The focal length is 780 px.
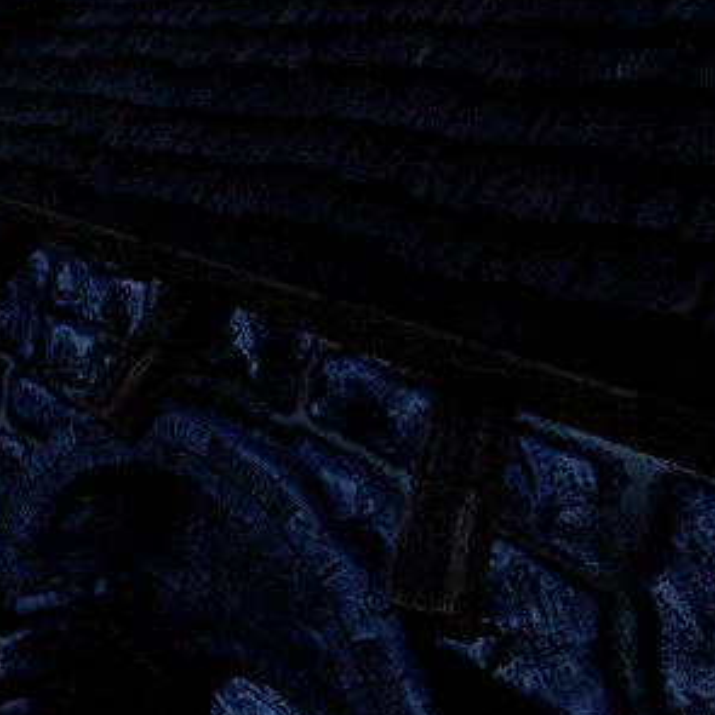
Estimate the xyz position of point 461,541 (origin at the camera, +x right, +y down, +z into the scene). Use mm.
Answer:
(207, 373, 1803)

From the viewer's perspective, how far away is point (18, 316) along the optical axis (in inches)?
194

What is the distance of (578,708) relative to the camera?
2917 millimetres

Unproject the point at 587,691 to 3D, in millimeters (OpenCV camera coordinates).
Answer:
(718, 1048, 2896)

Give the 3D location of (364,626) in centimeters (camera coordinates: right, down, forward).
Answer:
(0, 101, 328)

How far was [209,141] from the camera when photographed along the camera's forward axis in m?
2.95

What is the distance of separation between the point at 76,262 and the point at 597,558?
10.7ft

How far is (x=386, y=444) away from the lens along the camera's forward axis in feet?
10.9

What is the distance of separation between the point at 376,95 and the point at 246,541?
326cm

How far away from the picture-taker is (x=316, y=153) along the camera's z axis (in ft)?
8.69

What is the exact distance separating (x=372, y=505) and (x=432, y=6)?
2.01 meters

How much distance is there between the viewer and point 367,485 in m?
3.37

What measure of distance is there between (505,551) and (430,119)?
5.14ft

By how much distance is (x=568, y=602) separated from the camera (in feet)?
9.59

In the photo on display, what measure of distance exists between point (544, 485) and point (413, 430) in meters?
0.54

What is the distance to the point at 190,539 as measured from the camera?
539cm

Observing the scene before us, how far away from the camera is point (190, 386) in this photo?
157 inches

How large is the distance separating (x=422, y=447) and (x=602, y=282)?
593 millimetres
